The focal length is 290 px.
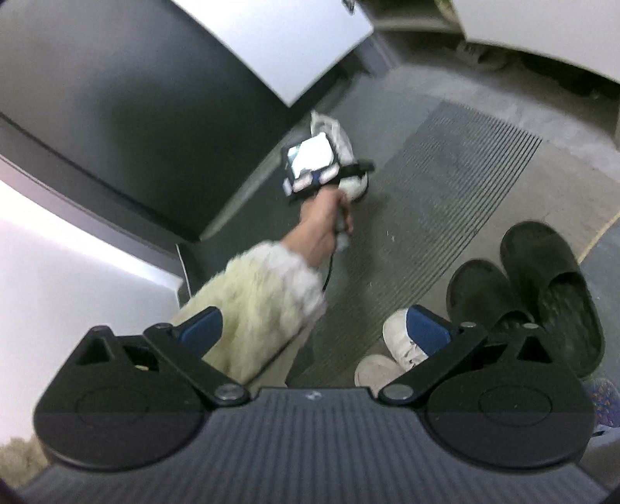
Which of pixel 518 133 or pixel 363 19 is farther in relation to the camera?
pixel 363 19

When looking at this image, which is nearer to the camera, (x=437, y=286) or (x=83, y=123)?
(x=437, y=286)

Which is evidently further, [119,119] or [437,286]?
[119,119]

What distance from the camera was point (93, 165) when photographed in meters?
0.739

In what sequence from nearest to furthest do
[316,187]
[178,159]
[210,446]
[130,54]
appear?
[210,446] < [316,187] < [130,54] < [178,159]

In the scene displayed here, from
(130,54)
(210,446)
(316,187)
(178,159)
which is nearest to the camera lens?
(210,446)

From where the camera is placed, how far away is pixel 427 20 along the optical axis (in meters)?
0.554

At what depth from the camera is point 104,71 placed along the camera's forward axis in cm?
59.6

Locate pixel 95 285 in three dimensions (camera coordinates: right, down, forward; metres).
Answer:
(-0.620, 0.117, 0.630)

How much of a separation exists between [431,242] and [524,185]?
235 millimetres

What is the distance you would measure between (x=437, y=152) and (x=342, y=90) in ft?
1.699

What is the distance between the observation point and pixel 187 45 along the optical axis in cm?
68.9

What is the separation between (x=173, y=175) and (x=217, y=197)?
7.79 inches

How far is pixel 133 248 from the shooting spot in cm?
76.8

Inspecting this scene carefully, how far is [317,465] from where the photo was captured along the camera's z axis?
0.037 meters

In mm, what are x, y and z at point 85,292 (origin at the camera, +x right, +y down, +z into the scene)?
(-614, 132, 577)

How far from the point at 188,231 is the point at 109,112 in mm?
555

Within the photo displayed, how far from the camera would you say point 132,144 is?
2.559 ft

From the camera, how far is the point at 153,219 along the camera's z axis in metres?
0.935

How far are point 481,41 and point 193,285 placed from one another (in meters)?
1.054

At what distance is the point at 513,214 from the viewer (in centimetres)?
45.5

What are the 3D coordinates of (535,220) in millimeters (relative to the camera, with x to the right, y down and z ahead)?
(390, -41, 399)

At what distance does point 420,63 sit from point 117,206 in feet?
3.724
